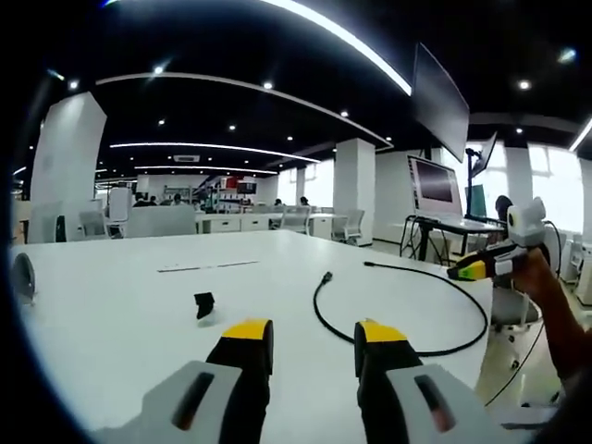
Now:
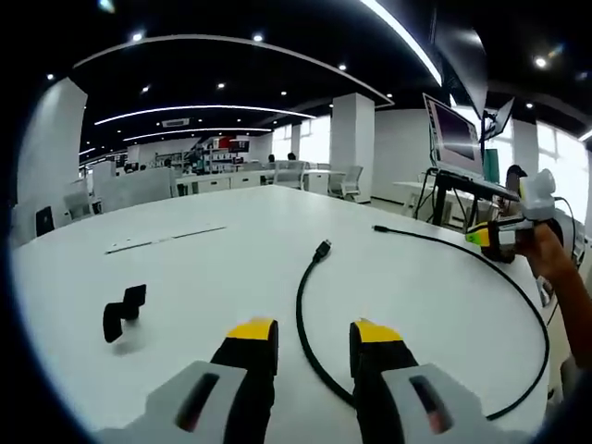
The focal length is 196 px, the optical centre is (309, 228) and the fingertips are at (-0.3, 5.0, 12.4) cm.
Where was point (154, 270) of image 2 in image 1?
[207, 287]
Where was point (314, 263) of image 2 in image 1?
[321, 284]
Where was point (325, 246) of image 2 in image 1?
[329, 274]
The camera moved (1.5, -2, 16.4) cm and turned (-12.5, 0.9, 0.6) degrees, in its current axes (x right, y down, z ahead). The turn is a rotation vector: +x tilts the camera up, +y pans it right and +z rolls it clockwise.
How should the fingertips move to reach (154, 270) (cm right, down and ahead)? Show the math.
Same point in image 1: (207, 287)
Lens distortion: too large to triangulate
Depth ≈ 21.1 cm
Right of the camera ≈ -22.3 cm
Down from the camera ≈ 6.1 cm
Offset = (right, down, depth) − fingertips = (-22.3, 6.1, 21.1) − (-0.3, 5.0, 12.4) = (-22.0, 1.1, 8.7) cm
Between the fingers? no
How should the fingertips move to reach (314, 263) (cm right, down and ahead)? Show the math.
Same point in image 1: (321, 284)
Lens distortion: small
Corrected for the turn = (321, 284) rotated by (12.5, -0.9, -0.6) degrees = (318, 240)
Disparity in y = 240 − 263 = -23 px
Pixels from centre = 240 − 228 = 12 px
Depth = (focal length × move down − pixels from centre × move ahead) / disparity = (196 × (-2) − 12 × 16.4) / (-23) = (-392 − 196.8) / (-23) = -588.8 / (-23) = 25.6 cm
Right of the camera = (x − centre x) × depth / focal length = (314 − 309) × 25.6 / 196 = 0.7 cm
Down from the camera = (y − centre y) × depth / focal length = (263 − 228) × 25.6 / 196 = 4.6 cm
Offset = (right, down, depth) − fingertips = (0.7, 4.6, 25.6) − (-0.3, 5.0, 12.4) = (1.0, -0.4, 13.2) cm
Between the fingers? no
